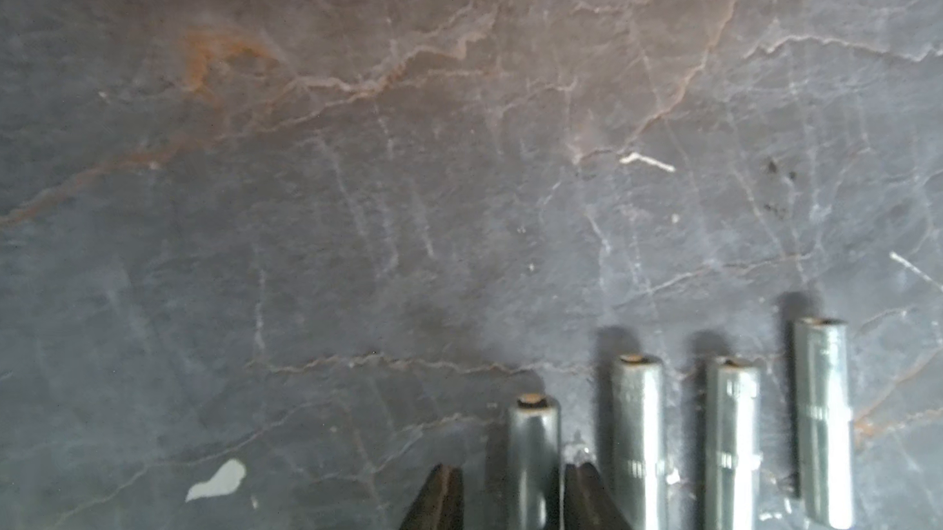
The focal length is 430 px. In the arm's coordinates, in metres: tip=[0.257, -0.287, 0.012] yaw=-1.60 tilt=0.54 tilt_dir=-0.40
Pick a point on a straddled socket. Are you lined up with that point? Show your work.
Straddled socket: pixel (533, 449)
Spot straight below the gripper: (511, 481)
Gap right in the picture: about 0.004 m
Gap up in the picture: about 0.007 m
Picture right, in the arm's axes = (cos(yaw), sin(yaw)) = (cos(-1.60), sin(-1.60)) = (-0.029, -1.000)
Picture up, in the arm's axes = (-sin(yaw), cos(yaw)) = (1.000, -0.029)
Move = gap right * picture right + gap up * picture up = 0.004 * (-0.029, -1.000) + 0.007 * (1.000, -0.029) = (0.007, -0.004) m
New position = tip + move = (0.257, -0.287) + (0.007, -0.004) = (0.264, -0.291) m
Length of the move = sqrt(0.007^2 + (-0.004)^2) = 0.008 m
Lined up (within 0.02 m)? 0.008 < 0.02, so yes
